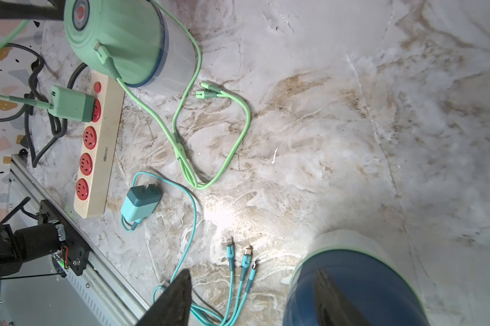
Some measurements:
Determine whether the uncabled navy grinder at (368, 289) is within 20 centimeters of the end-effector fingertips. Yes
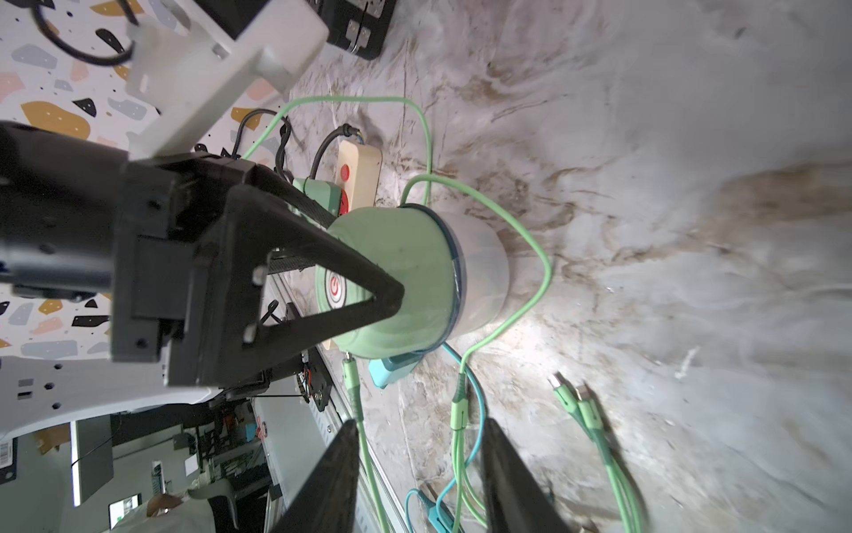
Determine whether the grinder at (414, 277) is within 3.2 centimeters of the end-effector fingertips. No
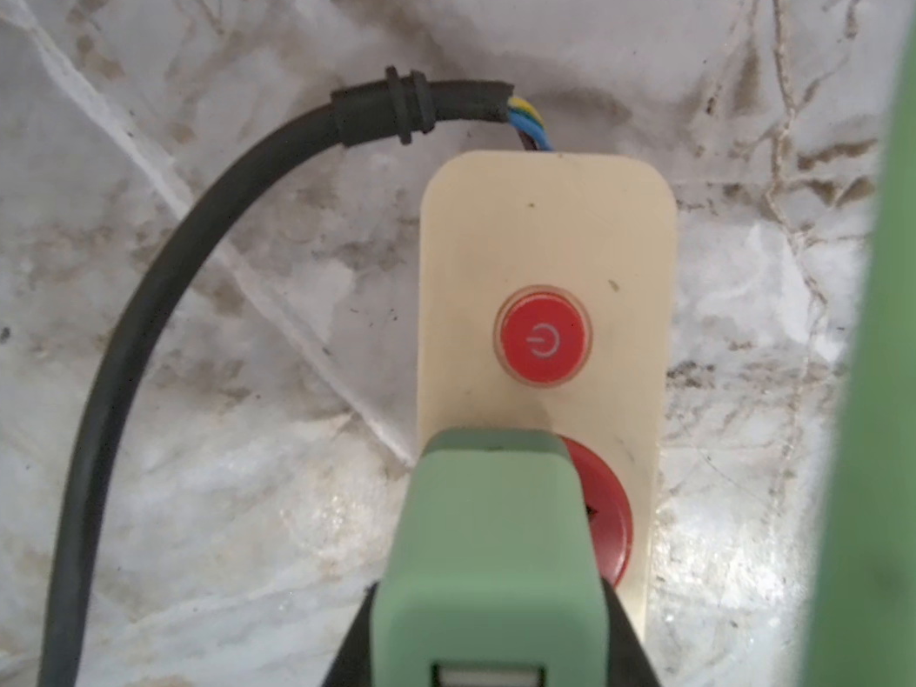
Determine whether the boxy mint adapter at (493, 550) is within 1 centimeter of the end-effector fingertips. No
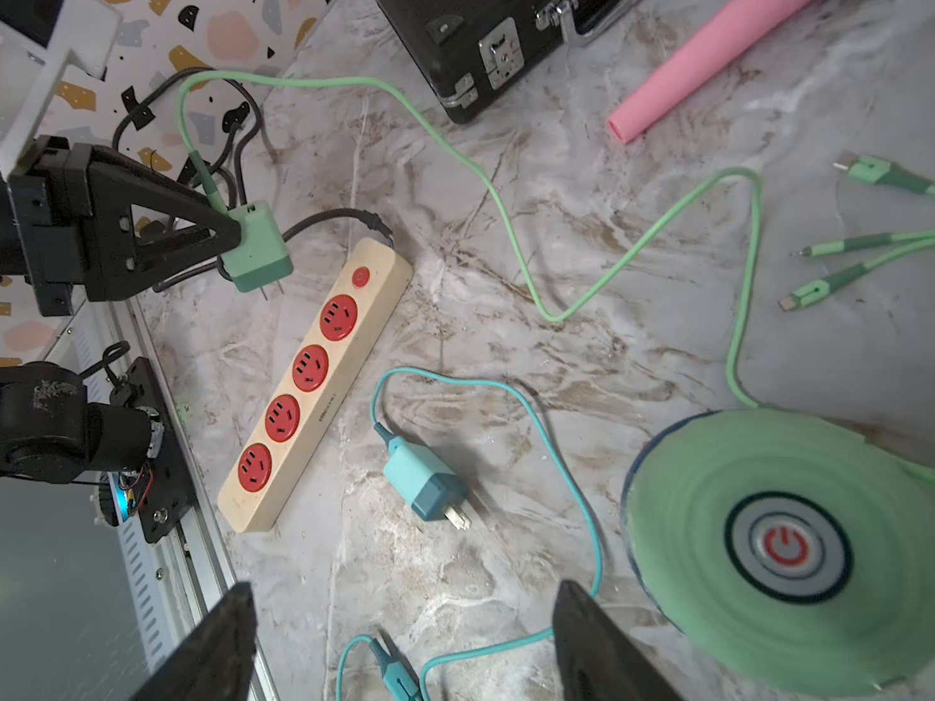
Determine whether the green plug adapter at (259, 248) is within 40 centimeters of the end-effector fingertips. Yes
